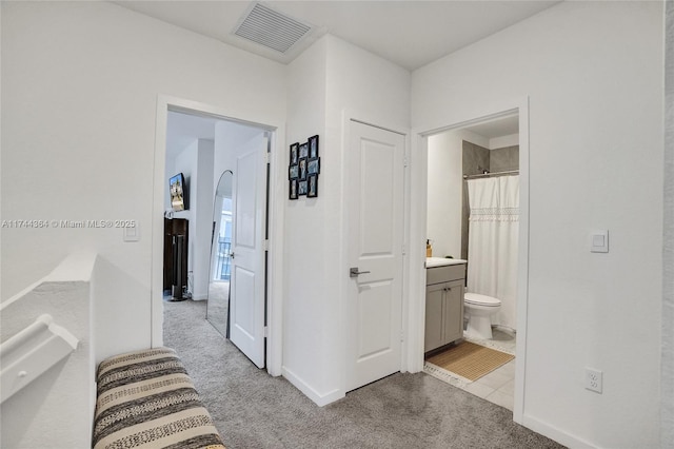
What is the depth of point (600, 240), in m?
1.778
